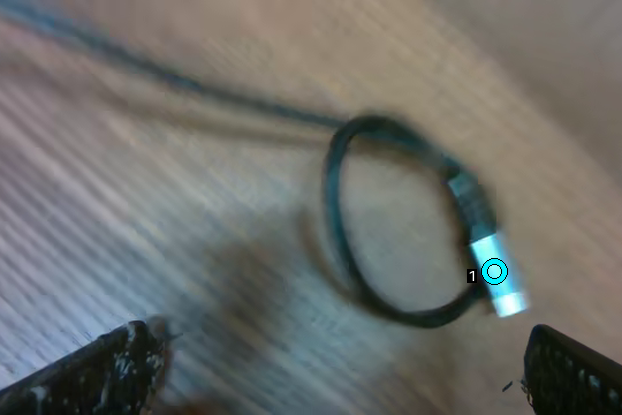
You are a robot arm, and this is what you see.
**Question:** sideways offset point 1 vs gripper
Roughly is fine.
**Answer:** 2 inches to the right

